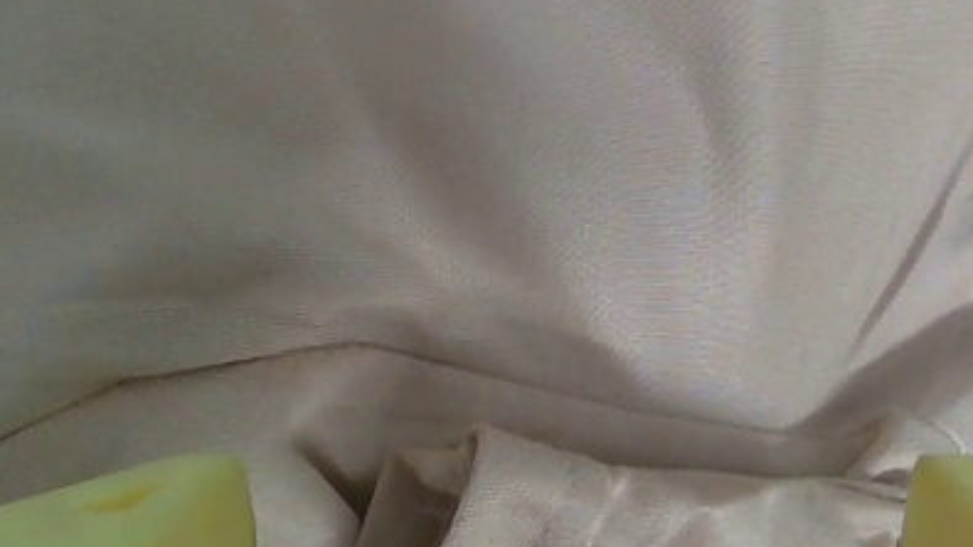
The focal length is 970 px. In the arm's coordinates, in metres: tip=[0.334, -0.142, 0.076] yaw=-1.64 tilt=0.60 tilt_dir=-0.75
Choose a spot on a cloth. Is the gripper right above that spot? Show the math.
Cloth: at (582, 205)
Where the gripper would land: (422, 376)
Offset right in the image ≈ 0.026 m
Offset up in the image ≈ 0.026 m
Image right, in the arm's axes = (cos(yaw), sin(yaw)) = (cos(-1.64), sin(-1.64)) = (-0.069, -0.998)
Image up, in the arm's axes = (-sin(yaw), cos(yaw)) = (0.998, -0.069)
Move = offset right × image right + offset up × image up = 0.026 × (-0.069, -0.998) + 0.026 × (0.998, -0.069) = (0.024, -0.028) m
Target = tip + move = (0.334, -0.142) + (0.024, -0.028) = (0.358, -0.170) m
Distance to move = √(0.024² + (-0.028)²) = 0.037 m
Lined up (within 0.02 m)? 0.037 ≥ 0.02, so no
